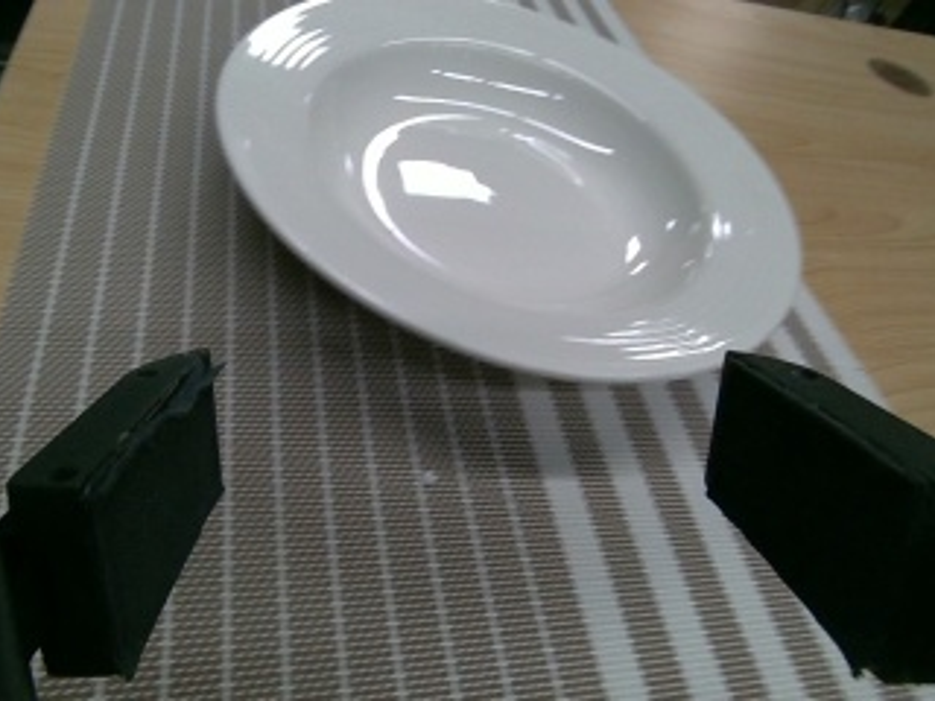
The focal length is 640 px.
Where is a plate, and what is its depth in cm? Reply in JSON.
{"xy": [498, 176], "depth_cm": 26.4}
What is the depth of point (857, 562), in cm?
6.9
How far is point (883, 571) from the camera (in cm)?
6.5
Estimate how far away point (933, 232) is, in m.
0.33
